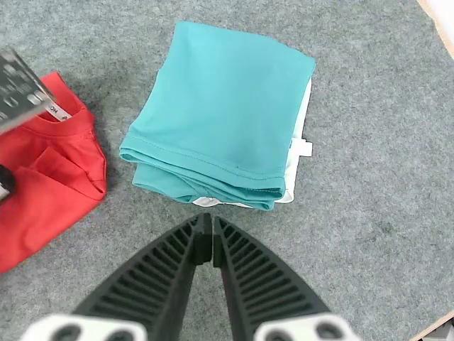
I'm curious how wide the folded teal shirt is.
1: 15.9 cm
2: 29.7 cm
1
